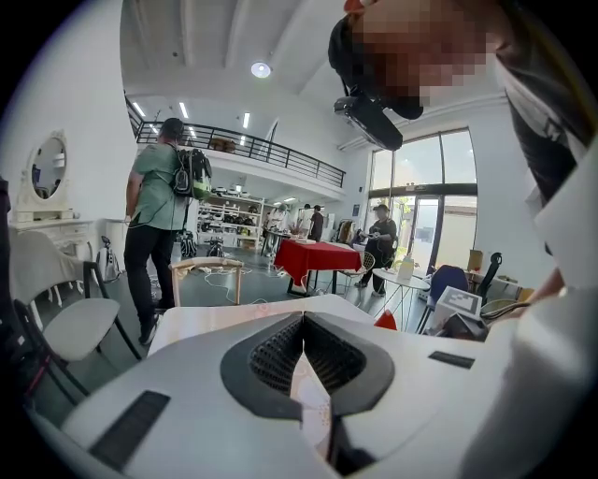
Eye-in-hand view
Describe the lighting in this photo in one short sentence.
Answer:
The room is brightly lit by daylight from large windows and by ceiling lights.
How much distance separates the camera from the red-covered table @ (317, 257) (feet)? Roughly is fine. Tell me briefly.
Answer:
Depth: 4 feet.
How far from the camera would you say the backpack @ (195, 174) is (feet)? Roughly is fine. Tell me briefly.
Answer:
Maybe 3 feet.
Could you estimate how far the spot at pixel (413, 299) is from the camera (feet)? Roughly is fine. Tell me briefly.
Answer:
The depth is 7 feet.
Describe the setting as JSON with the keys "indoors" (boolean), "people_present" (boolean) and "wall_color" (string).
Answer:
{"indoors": true, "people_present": true, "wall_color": "white"}
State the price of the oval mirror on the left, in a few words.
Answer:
Can't tell from the photo.
